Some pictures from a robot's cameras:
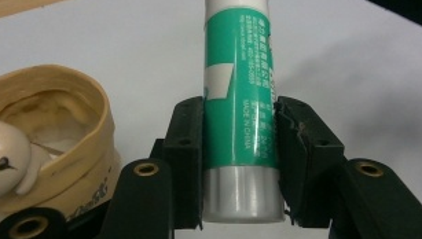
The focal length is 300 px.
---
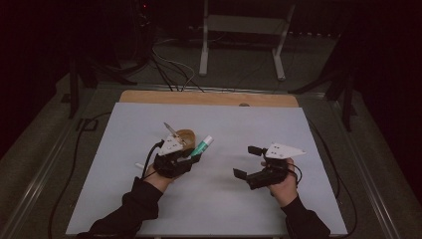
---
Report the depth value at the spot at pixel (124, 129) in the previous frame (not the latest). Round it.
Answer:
24 centimetres.
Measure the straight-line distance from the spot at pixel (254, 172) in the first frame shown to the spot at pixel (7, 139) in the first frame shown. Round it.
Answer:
9 centimetres.
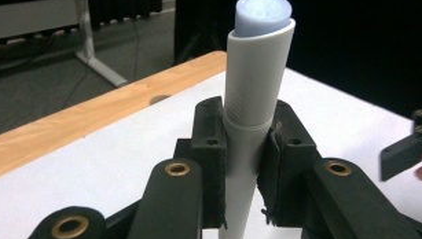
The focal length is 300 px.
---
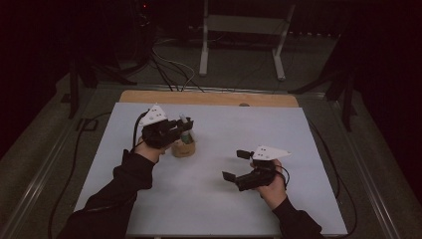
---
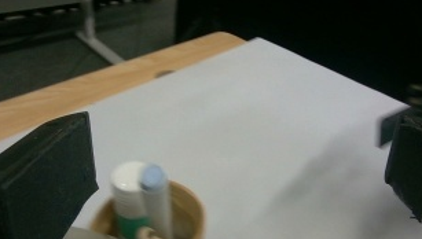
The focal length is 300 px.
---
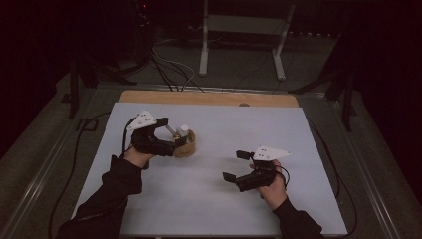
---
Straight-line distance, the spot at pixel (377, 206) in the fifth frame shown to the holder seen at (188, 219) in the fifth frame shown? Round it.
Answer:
23 centimetres.
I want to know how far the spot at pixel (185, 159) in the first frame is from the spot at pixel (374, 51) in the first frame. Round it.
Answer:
37 centimetres.
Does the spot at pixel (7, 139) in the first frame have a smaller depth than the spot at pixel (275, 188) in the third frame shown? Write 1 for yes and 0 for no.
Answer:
0
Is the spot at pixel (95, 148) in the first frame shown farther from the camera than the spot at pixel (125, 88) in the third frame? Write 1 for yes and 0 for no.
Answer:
0
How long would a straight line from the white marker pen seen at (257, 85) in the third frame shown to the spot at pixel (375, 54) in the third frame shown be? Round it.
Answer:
115 centimetres.
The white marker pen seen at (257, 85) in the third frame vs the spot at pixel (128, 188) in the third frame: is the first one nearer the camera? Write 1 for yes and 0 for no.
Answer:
1
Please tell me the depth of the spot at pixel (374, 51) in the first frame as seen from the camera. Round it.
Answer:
36 centimetres.
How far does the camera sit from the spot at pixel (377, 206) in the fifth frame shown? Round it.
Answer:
33 centimetres.
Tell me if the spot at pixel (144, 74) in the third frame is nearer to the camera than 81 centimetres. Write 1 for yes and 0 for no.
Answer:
0
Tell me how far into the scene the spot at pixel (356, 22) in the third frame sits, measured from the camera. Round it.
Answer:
105 centimetres.
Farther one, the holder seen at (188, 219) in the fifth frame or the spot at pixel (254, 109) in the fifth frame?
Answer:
The spot at pixel (254, 109) in the fifth frame.
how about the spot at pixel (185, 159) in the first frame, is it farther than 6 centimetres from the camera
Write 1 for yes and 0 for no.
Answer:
1
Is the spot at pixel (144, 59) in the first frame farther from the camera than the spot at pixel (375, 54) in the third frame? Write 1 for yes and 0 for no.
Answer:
0
